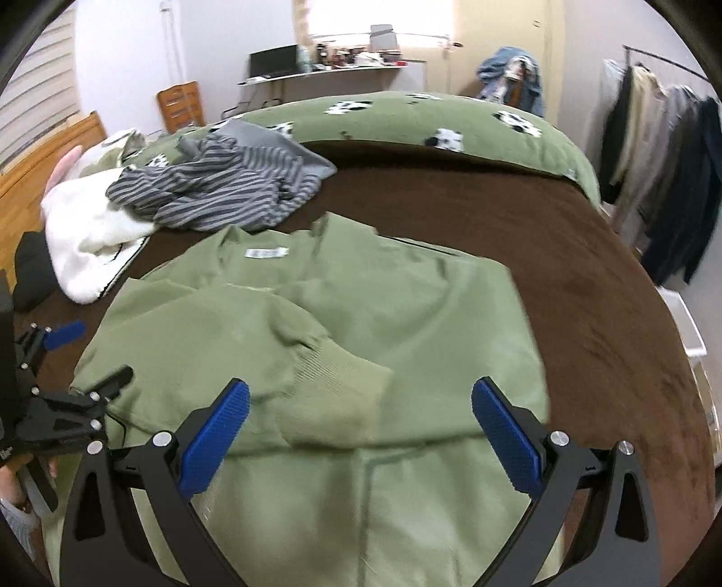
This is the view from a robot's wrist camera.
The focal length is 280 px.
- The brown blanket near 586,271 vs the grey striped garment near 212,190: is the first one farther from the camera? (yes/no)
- no
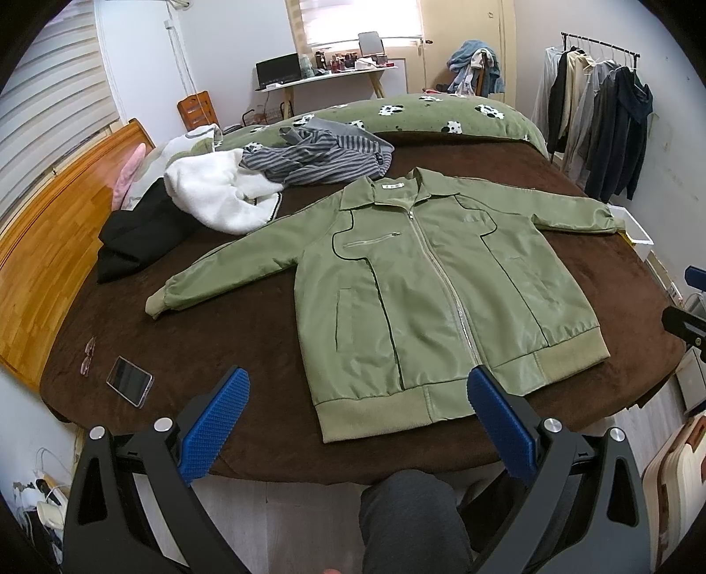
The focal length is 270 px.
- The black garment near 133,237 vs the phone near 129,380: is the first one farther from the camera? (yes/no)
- yes
